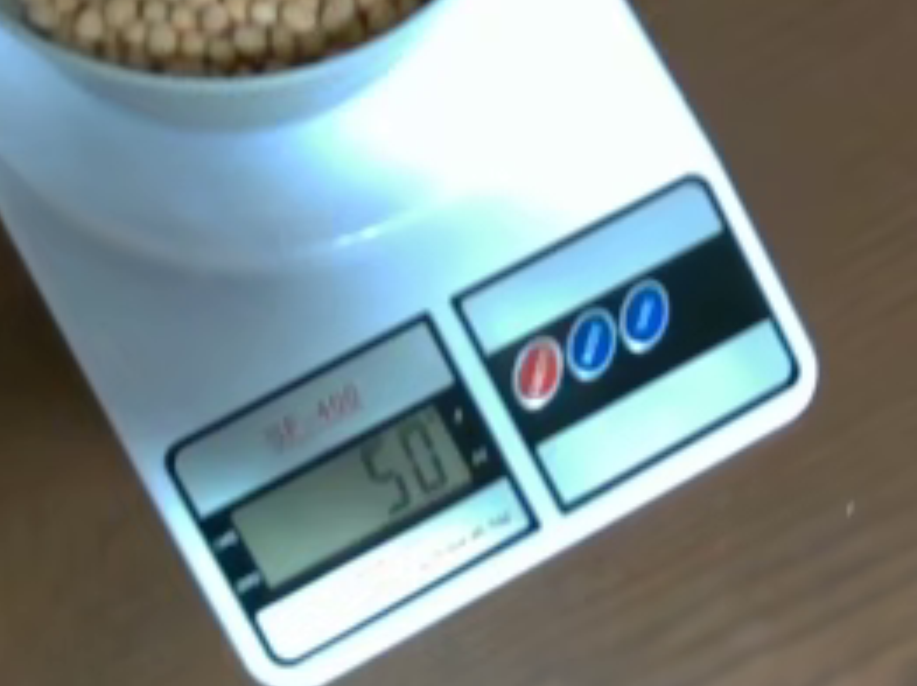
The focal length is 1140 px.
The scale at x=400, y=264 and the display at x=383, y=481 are 5 cm apart.
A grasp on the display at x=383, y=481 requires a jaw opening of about 2 cm.
